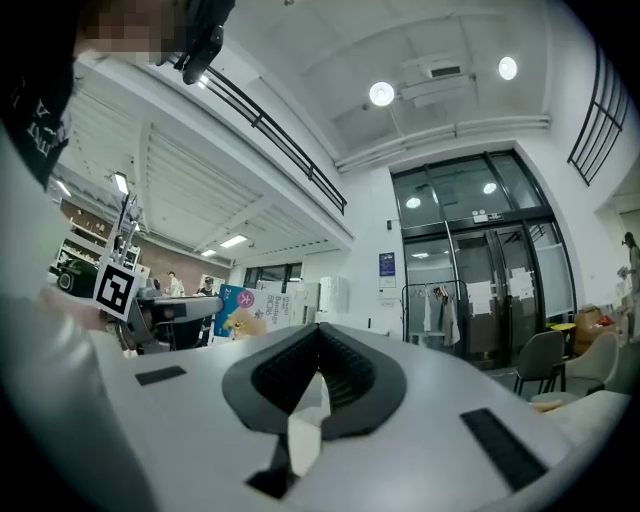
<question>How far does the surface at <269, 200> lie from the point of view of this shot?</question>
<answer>About 2.13 m</answer>
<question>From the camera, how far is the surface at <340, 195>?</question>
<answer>About 3.61 m</answer>
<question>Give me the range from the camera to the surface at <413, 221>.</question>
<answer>About 2.98 m</answer>
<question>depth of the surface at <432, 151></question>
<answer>About 2.78 m</answer>
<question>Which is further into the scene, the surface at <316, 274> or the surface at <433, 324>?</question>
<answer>The surface at <316, 274></answer>
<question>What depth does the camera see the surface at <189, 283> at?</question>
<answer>About 4.78 m</answer>
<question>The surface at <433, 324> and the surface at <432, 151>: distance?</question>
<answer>About 3.87 m</answer>
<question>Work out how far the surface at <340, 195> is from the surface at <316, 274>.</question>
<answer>About 2.04 m</answer>
